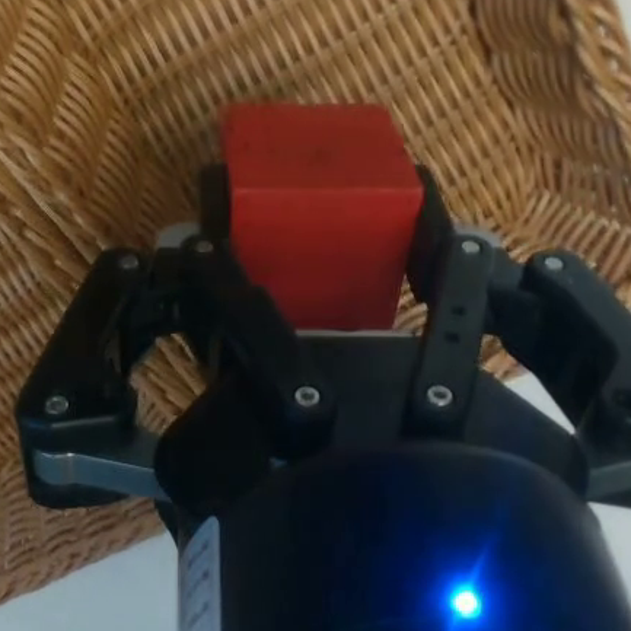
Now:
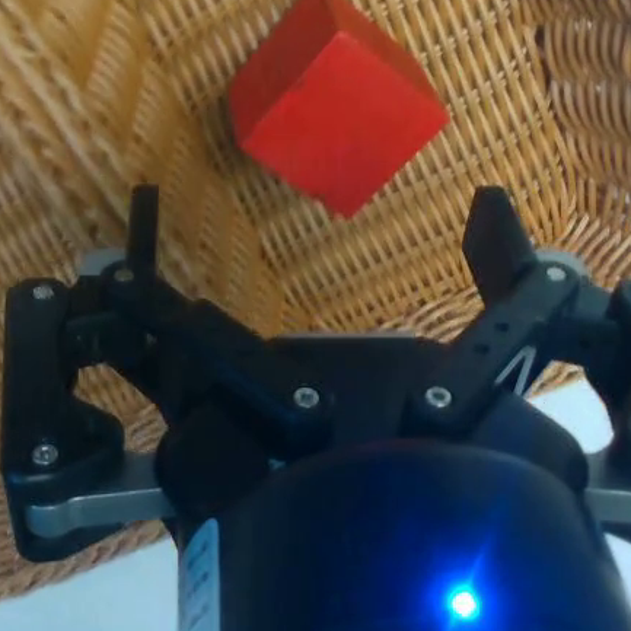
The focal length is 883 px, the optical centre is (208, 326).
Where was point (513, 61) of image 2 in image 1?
[449, 36]
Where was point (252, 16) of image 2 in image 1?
[175, 5]
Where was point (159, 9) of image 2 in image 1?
[81, 3]
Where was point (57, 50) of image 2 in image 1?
out of view
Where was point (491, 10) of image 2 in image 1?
out of view
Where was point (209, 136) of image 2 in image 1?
[146, 129]
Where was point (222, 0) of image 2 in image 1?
out of view
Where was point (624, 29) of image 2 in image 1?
out of view
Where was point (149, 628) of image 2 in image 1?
out of view
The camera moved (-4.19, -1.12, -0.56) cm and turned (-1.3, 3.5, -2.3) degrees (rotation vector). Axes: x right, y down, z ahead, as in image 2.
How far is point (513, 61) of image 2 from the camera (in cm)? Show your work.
In image 1: (449, 36)
Lens distortion: small
Without the rotation = (449, 36) rotated by (1.3, -3.5, 2.3) degrees = (405, 27)
Shift in x = 405 - 513 = -108 px
Pixels from centre = 405 - 208 = 197 px
Depth = (focal length · move right - pixels from centre · move ahead) / shift = (883 · (-4.19) - 197 · (-0.56)) / (-108) = (-3699.77 - (-110.32)) / (-108) = -3589.45 / (-108) = 33.2 cm
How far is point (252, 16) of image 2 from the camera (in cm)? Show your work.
In image 1: (175, 5)
Lens distortion: small
Without the rotation = (175, 5) rotated by (1.3, -3.5, 2.3) degrees = (134, -21)
Shift in x = 134 - 252 = -118 px
Pixels from centre = 134 - 208 = -74 px
Depth = (focal length · move right - pixels from centre · move ahead) / shift = (883 · (-4.19) - (-74) · (-0.56)) / (-118) = (-3699.77 - 41.44) / (-118) = -3741.21 / (-118) = 31.7 cm
